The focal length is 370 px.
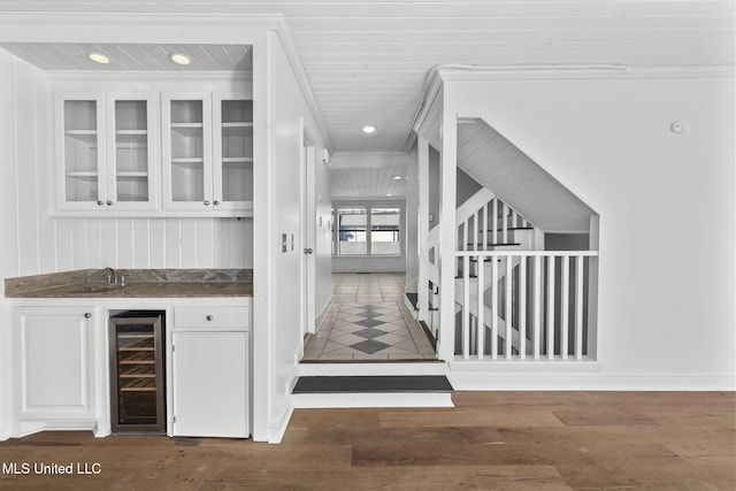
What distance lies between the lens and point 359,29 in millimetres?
2309

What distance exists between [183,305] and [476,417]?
2.01m

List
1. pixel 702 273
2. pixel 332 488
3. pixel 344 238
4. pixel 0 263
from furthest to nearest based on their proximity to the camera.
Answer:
pixel 344 238, pixel 702 273, pixel 0 263, pixel 332 488

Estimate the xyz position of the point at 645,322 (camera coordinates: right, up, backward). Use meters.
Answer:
(2.19, -0.61, -2.91)

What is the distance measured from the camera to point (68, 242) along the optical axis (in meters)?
2.63

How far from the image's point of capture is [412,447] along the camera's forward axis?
2.12m

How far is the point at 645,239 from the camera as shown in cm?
288

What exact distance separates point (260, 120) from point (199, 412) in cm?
175

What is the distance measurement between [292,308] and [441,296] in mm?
1167

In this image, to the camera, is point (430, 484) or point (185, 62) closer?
point (430, 484)

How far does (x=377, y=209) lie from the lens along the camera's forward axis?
10.7m

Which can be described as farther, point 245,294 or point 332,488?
point 245,294

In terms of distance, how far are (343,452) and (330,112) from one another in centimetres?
313

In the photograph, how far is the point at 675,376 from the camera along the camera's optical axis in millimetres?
2912

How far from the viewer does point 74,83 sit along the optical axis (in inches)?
96.3

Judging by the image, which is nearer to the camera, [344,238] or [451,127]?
[451,127]

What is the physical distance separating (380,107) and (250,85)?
1586 mm

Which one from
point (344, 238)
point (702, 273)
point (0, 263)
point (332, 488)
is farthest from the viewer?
point (344, 238)

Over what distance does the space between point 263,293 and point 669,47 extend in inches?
125

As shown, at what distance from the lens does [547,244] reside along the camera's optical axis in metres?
4.43

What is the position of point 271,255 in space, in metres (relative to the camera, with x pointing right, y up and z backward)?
(-0.57, -0.06, -2.20)

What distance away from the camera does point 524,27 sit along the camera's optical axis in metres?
2.28

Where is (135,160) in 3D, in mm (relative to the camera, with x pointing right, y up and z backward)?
(-1608, 588, -2547)
